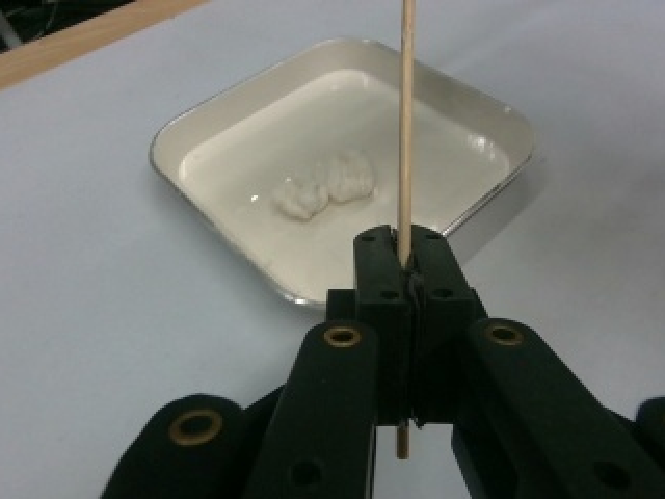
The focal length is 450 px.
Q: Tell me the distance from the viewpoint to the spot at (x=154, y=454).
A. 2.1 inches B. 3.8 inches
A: A.
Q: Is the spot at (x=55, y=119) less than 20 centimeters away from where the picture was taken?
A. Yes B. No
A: B.
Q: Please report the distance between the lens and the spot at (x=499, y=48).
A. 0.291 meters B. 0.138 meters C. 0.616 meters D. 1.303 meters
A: A.
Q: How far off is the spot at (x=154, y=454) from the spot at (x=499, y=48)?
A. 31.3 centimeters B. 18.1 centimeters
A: A.
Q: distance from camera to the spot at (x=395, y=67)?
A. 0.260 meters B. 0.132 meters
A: A.
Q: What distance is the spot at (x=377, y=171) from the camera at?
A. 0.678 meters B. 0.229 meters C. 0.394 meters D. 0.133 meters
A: B.
